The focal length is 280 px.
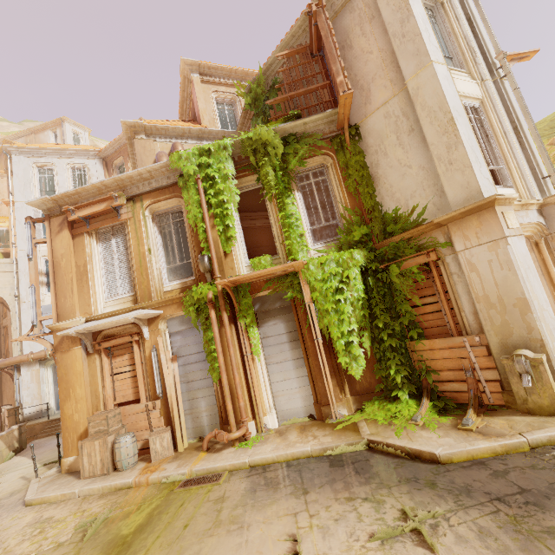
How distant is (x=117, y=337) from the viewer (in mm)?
9219

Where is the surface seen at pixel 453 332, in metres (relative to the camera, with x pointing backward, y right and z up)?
(-6.90, 4.37, -1.37)

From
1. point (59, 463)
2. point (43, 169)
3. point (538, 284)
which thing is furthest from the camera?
point (43, 169)

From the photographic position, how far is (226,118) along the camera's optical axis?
50.0 feet

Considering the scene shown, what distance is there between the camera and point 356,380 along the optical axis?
8250 mm

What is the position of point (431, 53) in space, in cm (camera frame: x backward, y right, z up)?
(-709, 393, 573)

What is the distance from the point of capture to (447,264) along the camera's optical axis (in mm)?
6945

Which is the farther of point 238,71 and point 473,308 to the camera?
point 238,71

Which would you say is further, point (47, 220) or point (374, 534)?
point (47, 220)

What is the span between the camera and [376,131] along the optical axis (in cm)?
830

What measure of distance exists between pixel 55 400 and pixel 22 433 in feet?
26.7

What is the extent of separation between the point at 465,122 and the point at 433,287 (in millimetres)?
4146

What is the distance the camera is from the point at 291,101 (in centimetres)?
945

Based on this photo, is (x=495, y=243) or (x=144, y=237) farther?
(x=144, y=237)

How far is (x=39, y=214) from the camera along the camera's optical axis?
21359 millimetres

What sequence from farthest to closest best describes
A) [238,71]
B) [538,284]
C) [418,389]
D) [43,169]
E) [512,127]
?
[43,169]
[238,71]
[512,127]
[418,389]
[538,284]

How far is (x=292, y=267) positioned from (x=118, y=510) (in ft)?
22.1

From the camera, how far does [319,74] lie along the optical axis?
30.9ft

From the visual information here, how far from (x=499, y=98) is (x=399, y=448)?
32.3 feet

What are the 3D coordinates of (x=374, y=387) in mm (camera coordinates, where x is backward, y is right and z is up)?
(-8156, 2842, -3224)

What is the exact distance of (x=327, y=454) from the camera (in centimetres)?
619

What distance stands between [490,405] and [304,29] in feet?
41.8

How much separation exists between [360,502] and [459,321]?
4755mm
